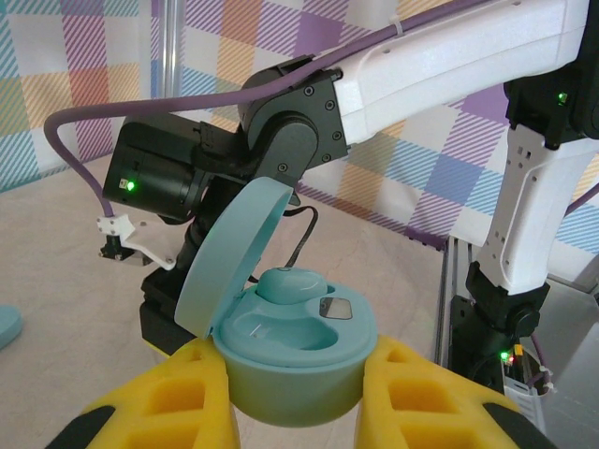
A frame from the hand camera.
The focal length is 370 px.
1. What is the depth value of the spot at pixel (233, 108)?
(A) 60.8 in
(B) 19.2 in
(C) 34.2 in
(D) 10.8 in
C
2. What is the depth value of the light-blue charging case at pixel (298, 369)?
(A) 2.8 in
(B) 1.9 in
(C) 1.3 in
A
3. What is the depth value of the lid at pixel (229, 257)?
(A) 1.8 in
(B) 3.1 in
B
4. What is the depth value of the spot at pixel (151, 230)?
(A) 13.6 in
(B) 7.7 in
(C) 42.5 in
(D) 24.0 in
A
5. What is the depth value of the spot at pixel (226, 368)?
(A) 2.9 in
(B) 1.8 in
A
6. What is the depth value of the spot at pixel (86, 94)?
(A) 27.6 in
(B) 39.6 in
A
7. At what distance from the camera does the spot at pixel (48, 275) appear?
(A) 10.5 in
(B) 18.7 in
B
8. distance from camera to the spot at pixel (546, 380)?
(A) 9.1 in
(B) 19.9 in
B
